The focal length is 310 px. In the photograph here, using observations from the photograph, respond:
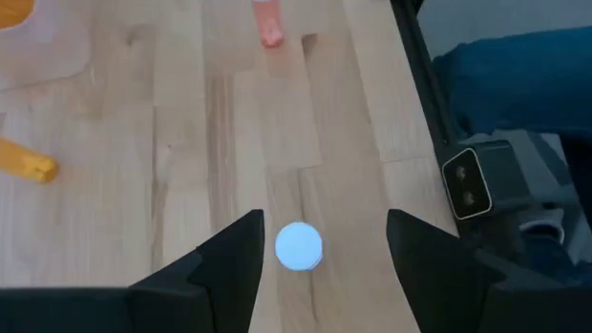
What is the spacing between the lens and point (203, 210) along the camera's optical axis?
0.239 m

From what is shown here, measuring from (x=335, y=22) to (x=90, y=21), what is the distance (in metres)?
0.245

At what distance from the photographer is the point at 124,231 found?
23.8 cm

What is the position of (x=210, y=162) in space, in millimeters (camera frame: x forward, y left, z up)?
(251, 69, 3)

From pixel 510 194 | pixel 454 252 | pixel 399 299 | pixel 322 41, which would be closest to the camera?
pixel 454 252

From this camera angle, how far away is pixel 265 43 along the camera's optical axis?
283 millimetres

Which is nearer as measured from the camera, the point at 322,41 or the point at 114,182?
the point at 114,182

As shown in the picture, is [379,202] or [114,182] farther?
[114,182]

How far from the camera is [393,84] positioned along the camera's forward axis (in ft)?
0.854

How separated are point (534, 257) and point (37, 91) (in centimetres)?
41.6

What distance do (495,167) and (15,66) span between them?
1.249 ft

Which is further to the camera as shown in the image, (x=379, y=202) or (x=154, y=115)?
(x=154, y=115)

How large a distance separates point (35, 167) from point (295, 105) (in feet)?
0.690

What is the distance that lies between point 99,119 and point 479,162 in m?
0.300

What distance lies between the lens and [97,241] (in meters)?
0.237

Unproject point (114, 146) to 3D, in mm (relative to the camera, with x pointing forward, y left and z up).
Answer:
(263, 155, 17)

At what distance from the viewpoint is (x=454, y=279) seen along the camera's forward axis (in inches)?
2.67

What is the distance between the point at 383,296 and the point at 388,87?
0.165 metres

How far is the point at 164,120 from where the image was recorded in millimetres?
267

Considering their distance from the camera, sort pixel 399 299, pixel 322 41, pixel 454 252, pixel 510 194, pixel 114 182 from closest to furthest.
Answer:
pixel 454 252
pixel 510 194
pixel 399 299
pixel 114 182
pixel 322 41

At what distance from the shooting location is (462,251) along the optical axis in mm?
72

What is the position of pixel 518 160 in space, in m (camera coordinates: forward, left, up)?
(0.189, -0.138, 0.004)

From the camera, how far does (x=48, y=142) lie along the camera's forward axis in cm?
27.0
